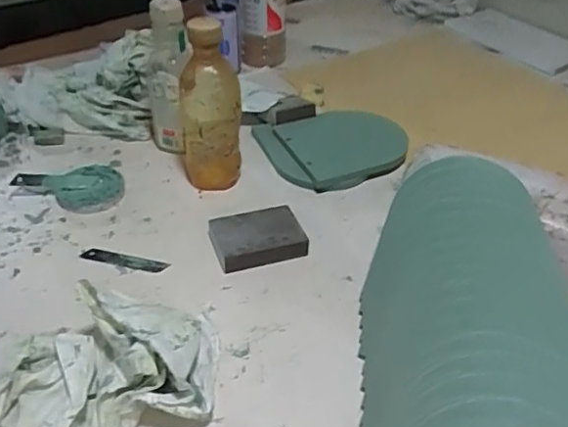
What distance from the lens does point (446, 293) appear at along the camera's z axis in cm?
43.5

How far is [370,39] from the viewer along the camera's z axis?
4.405 ft

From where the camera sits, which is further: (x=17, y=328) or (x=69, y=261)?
(x=69, y=261)

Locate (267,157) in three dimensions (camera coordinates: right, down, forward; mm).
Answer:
(-23, -77, 746)

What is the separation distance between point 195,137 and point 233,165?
6.2 cm

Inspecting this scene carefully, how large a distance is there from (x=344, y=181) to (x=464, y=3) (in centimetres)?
75.9

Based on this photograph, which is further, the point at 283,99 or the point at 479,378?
the point at 283,99

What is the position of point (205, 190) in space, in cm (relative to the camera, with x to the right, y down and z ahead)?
(-10.4, -3.1, 72.5)

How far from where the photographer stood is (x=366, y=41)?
1340mm

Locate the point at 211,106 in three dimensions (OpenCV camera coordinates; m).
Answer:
(-0.087, -0.129, 0.656)

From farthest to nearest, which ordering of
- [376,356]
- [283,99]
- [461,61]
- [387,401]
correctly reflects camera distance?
1. [461,61]
2. [283,99]
3. [376,356]
4. [387,401]

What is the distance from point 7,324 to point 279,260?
28.9cm

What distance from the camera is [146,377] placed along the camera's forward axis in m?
0.45

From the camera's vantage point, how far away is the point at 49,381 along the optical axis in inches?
17.71

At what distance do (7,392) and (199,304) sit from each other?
0.19 m

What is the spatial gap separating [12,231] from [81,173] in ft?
0.37

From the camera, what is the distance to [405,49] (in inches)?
42.30

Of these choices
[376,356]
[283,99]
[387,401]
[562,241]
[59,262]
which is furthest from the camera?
[283,99]

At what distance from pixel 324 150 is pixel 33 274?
39.8cm

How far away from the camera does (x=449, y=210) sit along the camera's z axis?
0.50 m

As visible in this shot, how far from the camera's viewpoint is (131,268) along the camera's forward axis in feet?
2.01

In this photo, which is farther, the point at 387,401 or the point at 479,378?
the point at 387,401

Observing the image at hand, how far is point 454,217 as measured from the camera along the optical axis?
0.49 metres
